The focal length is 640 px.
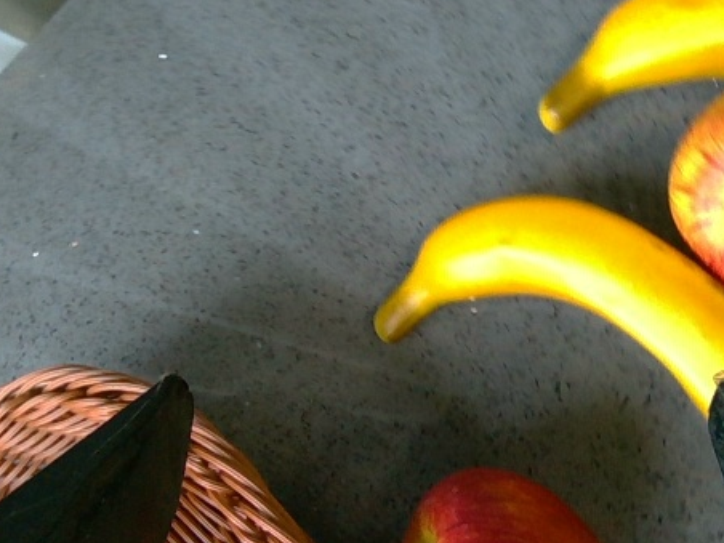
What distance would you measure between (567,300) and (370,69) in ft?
0.541

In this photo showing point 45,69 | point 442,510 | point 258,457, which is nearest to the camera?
point 442,510

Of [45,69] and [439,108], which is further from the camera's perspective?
[45,69]

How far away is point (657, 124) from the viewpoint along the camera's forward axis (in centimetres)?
26.0

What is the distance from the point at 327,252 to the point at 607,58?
0.151 m

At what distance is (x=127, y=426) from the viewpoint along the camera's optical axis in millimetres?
85

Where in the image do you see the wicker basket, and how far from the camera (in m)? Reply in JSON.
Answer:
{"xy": [21, 455], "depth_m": 0.293}

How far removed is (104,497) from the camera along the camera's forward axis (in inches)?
3.00

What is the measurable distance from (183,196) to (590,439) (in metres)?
0.246

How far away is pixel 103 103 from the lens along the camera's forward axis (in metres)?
0.412

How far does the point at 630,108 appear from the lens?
10.49 inches

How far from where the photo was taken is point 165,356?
33.6 centimetres

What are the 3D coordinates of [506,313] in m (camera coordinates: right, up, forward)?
(0.061, -0.017, 0.267)

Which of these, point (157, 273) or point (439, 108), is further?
point (157, 273)

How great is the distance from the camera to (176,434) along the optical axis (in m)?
0.096

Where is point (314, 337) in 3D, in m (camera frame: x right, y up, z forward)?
(-0.022, -0.031, 0.302)

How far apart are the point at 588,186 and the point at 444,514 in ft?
0.484

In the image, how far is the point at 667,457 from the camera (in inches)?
9.03
